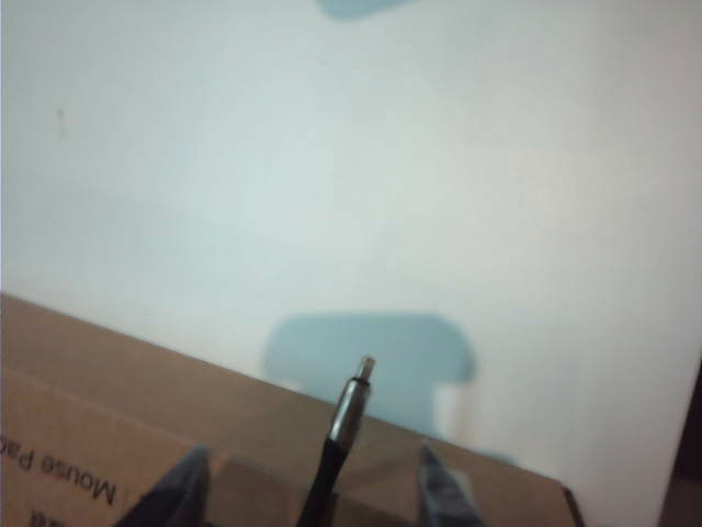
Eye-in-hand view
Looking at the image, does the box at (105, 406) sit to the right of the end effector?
No.
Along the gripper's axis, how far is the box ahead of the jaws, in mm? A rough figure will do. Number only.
53
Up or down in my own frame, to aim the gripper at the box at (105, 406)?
down
